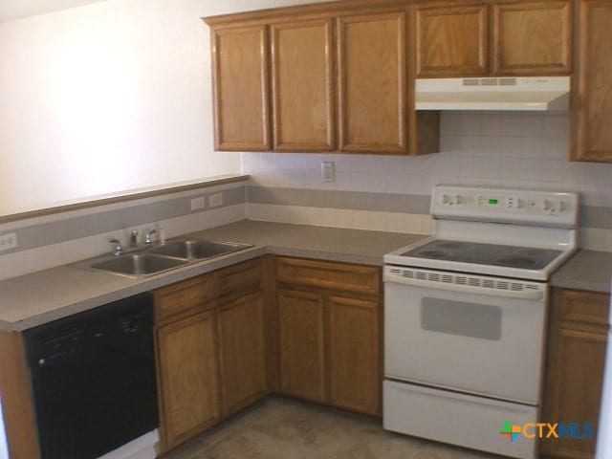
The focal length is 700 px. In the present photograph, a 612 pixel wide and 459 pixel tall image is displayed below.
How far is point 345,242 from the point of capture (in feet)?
12.1

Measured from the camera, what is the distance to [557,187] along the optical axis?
11.3ft

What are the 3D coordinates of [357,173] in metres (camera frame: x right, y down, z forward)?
(0.30, -0.32, 4.02)

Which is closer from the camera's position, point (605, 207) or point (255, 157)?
point (605, 207)

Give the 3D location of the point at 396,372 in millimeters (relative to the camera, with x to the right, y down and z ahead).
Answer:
(437, 692, 3363)

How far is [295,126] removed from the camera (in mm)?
3816

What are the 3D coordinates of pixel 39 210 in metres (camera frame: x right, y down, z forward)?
(-1.22, -0.09, 3.19)

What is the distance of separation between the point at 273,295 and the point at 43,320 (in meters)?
1.40

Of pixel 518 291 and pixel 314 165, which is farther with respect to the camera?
pixel 314 165

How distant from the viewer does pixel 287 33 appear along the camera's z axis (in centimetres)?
375

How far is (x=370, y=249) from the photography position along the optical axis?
352 centimetres

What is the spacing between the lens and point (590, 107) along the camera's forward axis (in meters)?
3.03

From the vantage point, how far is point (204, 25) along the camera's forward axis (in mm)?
4500

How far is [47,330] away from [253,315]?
1.28m

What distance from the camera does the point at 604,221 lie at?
11.0 feet

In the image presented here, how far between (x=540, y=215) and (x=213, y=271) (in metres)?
1.62

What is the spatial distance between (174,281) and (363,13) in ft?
5.33

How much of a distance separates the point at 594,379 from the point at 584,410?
6.3 inches

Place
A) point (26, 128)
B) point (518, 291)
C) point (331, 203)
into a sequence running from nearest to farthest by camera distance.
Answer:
1. point (518, 291)
2. point (331, 203)
3. point (26, 128)

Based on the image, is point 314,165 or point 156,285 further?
point 314,165

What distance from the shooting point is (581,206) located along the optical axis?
3.38 meters

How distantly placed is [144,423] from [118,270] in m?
0.80

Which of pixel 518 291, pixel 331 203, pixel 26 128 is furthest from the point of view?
pixel 26 128
